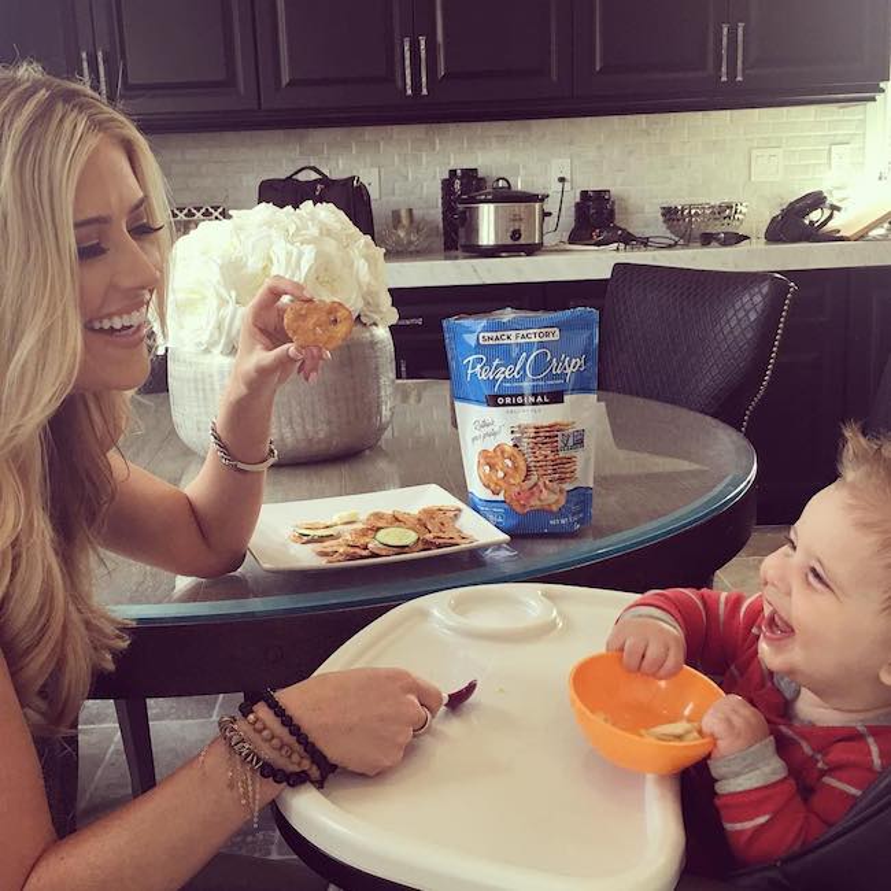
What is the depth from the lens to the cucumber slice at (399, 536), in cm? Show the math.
Opposite edges: (374, 537), (418, 537)
Physical span across the view ≈ 4.7 cm
Span in the image = 418 - 374 = 44 px
Focal length ≈ 1120 px
Distance from the camera = focal length * physical span / span in the image = 1120 * 4.7 / 44 = 119.6 cm
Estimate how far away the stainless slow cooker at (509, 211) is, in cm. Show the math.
Opposite edges: (457, 213), (550, 213)
Physical span across the view ≈ 31.8 cm
Span in the image = 550 - 457 = 93 px
Distance from the camera = focal length * physical span / span in the image = 1120 * 31.8 / 93 = 383.0 cm
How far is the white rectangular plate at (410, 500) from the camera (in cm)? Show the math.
Opposite edges: (249, 553), (491, 523)
Physical span across the view ≈ 28.1 cm
Span in the image = sqrt((491 - 249)^2 + (553 - 523)^2) = 244 px
Distance from the camera = focal length * physical span / span in the image = 1120 * 28.1 / 244 = 129.0 cm
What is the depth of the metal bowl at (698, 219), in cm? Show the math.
Opposite edges: (660, 219), (746, 215)
Physical span across the view ≈ 31.6 cm
Span in the image = sqrt((746 - 660)^2 + (219 - 215)^2) = 86 px
Distance from the camera = focal length * physical span / span in the image = 1120 * 31.6 / 86 = 411.5 cm
